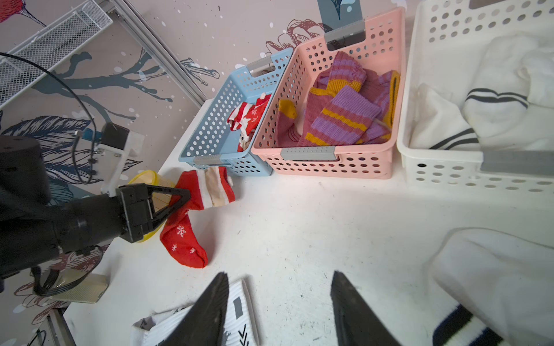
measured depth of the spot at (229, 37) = 57cm.
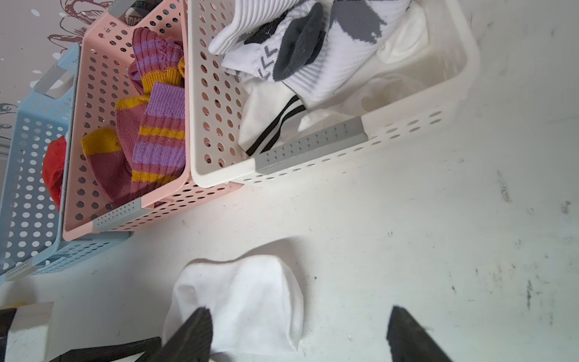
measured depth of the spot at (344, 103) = 24cm.
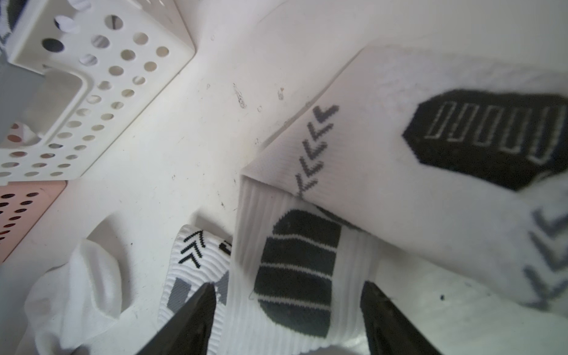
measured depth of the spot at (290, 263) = 11cm.
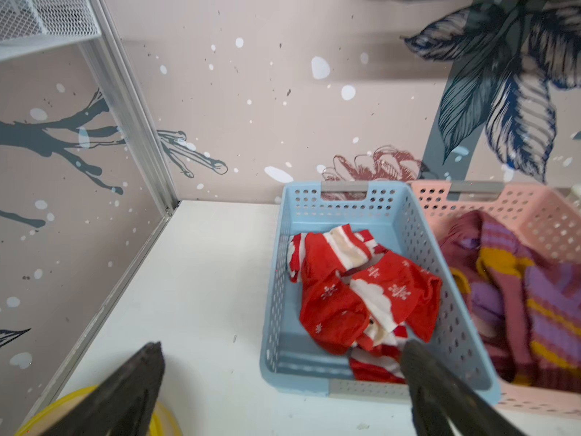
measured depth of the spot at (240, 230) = 48cm.
